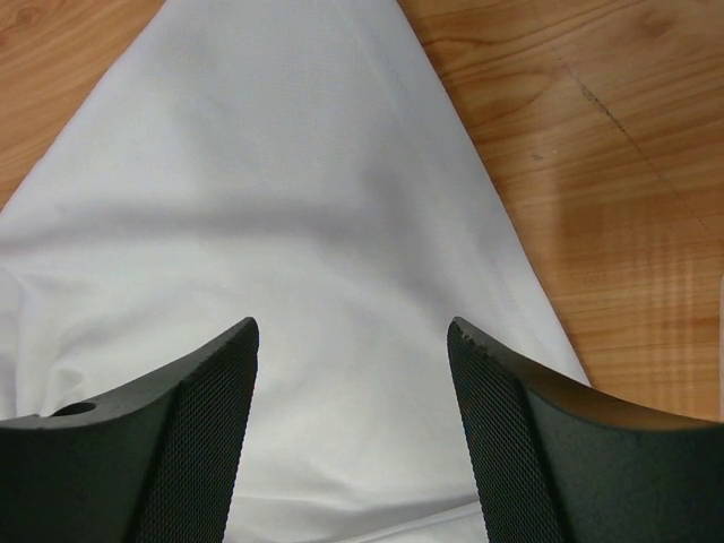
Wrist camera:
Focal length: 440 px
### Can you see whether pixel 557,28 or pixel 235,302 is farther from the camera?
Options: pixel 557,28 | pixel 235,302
pixel 235,302

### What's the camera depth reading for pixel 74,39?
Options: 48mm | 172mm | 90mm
172mm

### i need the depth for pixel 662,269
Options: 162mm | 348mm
162mm

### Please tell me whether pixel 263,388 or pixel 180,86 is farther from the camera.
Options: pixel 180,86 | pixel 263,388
pixel 263,388

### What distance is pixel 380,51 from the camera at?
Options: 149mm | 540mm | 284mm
149mm

